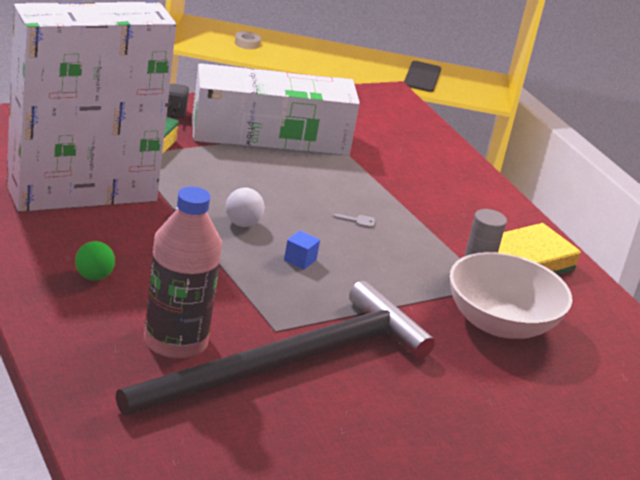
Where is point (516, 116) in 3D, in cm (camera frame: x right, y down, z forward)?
(47.2, -29.7, 319.5)

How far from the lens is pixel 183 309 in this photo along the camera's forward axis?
4.137 feet

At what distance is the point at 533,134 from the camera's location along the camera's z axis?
3140mm

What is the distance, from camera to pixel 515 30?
4.33 m

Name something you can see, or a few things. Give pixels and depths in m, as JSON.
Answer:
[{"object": "box", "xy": [88, 103], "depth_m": 1.433}]

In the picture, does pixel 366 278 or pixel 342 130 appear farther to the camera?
pixel 342 130

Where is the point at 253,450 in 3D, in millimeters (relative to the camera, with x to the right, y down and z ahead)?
(-60, 189, 1193)

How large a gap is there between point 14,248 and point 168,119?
12.68 inches

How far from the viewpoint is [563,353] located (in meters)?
1.40

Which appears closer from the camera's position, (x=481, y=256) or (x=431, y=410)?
(x=431, y=410)

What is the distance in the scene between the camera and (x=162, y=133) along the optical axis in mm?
1491

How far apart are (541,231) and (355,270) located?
0.24m

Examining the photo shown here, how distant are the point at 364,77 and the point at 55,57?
5.586 ft

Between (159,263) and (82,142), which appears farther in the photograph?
(82,142)

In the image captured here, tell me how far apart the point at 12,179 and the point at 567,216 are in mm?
1818

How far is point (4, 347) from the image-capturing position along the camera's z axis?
1272mm

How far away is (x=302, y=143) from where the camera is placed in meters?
1.70

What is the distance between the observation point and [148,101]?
1461 mm
